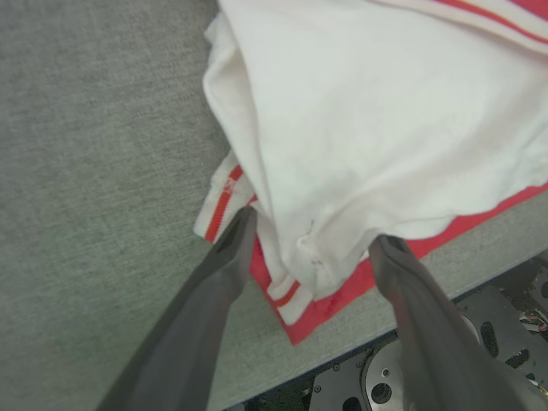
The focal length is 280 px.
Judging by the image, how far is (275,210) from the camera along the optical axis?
0.319ft

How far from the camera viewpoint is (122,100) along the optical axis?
9.5cm

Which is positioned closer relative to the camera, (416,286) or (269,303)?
(416,286)

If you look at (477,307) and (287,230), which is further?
(477,307)

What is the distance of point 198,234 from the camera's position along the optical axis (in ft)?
0.350

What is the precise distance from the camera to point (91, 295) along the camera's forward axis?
0.104m

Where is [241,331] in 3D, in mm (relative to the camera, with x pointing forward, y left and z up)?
(121, 13, -53)

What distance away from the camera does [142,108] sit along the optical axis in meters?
0.097

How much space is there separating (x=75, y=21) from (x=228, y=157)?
65 millimetres

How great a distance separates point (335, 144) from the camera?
9.7 cm

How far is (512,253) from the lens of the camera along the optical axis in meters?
0.149

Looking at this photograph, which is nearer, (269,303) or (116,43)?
(116,43)

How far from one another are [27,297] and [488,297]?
0.541 metres

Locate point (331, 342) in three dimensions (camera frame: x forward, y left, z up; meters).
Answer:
(0.137, -0.029, -0.067)

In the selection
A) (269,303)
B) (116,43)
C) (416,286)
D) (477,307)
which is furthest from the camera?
(477,307)

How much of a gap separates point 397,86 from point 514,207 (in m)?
0.105

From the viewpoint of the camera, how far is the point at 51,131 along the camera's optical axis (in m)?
0.094

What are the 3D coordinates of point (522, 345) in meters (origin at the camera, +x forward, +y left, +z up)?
(0.423, -0.414, -0.236)

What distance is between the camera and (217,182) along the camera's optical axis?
0.340 ft

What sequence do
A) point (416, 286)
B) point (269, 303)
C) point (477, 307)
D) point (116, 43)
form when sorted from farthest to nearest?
point (477, 307) > point (269, 303) > point (116, 43) > point (416, 286)

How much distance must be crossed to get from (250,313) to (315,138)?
7.6 cm

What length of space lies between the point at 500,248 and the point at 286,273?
0.416 feet

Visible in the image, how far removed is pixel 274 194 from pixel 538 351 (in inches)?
24.36
